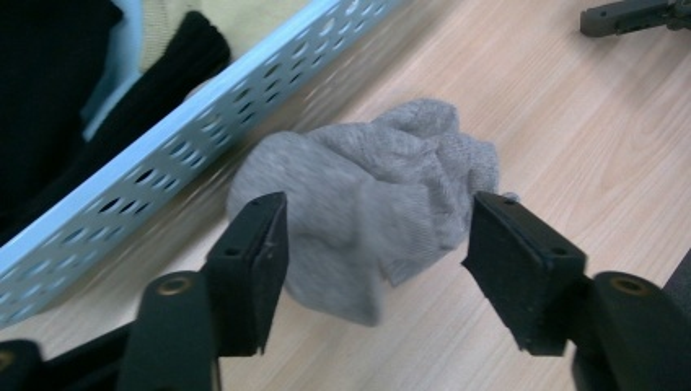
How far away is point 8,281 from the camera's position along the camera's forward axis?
108 mm

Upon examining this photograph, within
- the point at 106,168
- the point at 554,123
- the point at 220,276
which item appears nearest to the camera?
the point at 220,276

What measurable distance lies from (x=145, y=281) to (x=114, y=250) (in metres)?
0.021

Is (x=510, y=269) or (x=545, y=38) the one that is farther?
(x=545, y=38)

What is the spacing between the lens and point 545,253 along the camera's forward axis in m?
0.070

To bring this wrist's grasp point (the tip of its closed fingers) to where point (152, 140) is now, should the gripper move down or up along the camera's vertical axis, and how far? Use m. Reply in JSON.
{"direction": "up", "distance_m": 0.023}

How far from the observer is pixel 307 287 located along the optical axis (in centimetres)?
16.6

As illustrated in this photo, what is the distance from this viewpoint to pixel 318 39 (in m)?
0.135

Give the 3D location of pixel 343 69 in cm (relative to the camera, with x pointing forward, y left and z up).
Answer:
(19.9, 0.2, 7.1)

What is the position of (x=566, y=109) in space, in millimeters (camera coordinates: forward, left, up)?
(225, -141, 55)

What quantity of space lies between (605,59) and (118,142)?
0.292 m

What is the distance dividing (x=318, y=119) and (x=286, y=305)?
0.100 metres

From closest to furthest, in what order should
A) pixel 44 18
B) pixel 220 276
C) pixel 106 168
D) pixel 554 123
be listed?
pixel 220 276, pixel 106 168, pixel 44 18, pixel 554 123

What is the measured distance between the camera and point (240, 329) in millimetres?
72

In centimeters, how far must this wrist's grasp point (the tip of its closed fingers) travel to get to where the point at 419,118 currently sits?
8.7

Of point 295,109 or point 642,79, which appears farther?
point 642,79

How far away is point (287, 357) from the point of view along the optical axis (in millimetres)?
181

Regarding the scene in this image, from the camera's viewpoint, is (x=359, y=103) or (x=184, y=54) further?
(x=359, y=103)

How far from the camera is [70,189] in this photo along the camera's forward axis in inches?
5.69

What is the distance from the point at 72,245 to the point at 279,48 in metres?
0.100

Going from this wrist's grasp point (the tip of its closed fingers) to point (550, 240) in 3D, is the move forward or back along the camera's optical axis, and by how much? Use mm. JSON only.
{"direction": "back", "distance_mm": 39}

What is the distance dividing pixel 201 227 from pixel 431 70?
15.6 centimetres

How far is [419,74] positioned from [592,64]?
123 millimetres

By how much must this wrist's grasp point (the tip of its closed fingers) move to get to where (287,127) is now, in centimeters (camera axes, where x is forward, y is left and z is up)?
(7.6, 4.1, 4.4)

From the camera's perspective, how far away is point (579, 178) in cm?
22.2

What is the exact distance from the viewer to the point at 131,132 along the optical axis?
155 millimetres

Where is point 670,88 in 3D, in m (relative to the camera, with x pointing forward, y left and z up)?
(0.242, -0.224, 0.074)
